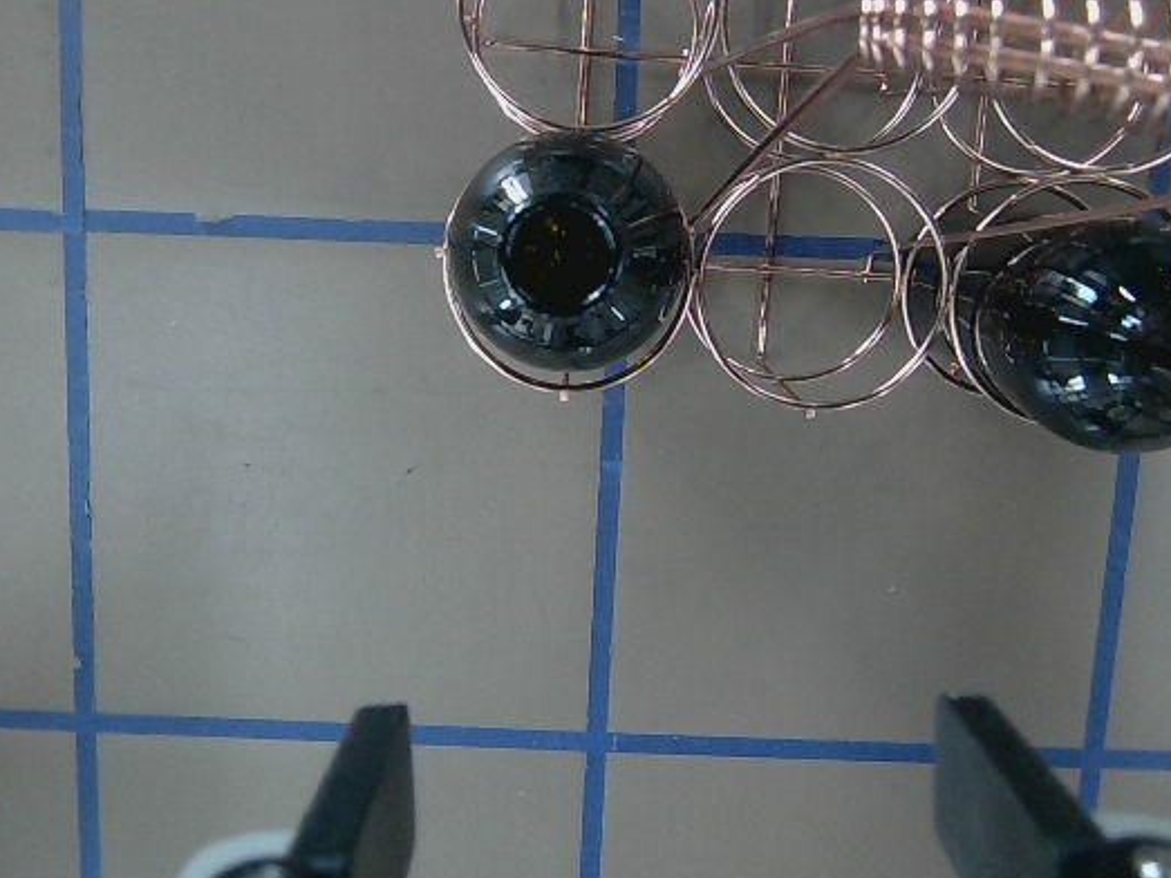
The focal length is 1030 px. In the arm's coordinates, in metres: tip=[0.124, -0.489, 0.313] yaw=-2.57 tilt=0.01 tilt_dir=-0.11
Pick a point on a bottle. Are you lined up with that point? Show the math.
Bottle: at (1120, 334)
Where the gripper would land: (627, 425)
Gap right in the image ~ 0.133 m
Gap up in the image ~ 0.052 m
Image right, in the arm's axes = (cos(yaw), sin(yaw)) = (cos(-2.57), sin(-2.57)) = (-0.841, -0.541)
Image up, in the arm's axes = (-sin(yaw), cos(yaw)) = (0.541, -0.841)
Move = gap right * image right + gap up * image up = 0.133 * (-0.841, -0.541) + 0.052 * (0.541, -0.841) = (-0.084, -0.116) m
Target = tip + move = (0.124, -0.489) + (-0.084, -0.116) = (0.040, -0.605) m
Distance to move = sqrt((-0.084)**2 + (-0.116)**2) = 0.143 m
Lined up (within 0.02 m)? 0.143 >= 0.02, so no
